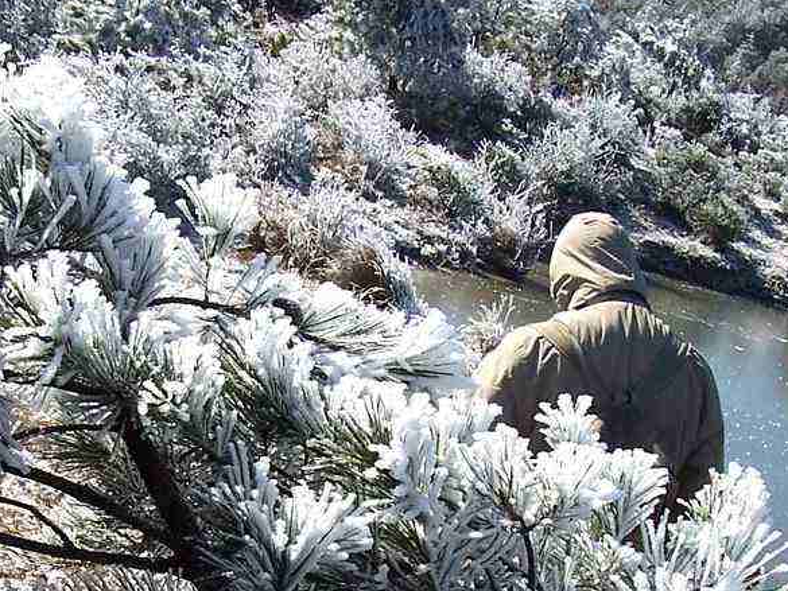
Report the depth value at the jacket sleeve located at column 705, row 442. roughly 2.72 metres
